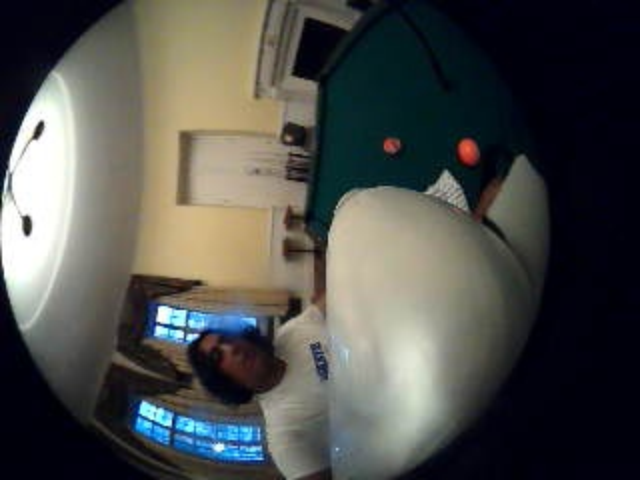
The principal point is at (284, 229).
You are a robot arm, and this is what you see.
### In this picture, how far from the camera is the spot at pixel (x=177, y=227)?
2.6 metres

### Compute the norm of the vector from the spot at pixel (x=177, y=227) to the spot at pixel (x=197, y=279).
1.1 metres

### How far is the spot at pixel (x=203, y=227) to the spot at pixel (x=237, y=185)?
1.0 metres

### What's the camera's distance to the spot at pixel (x=287, y=221)?
2.7 metres

### Tell me the distance from the camera to the spot at pixel (x=203, y=227).
2.7 metres

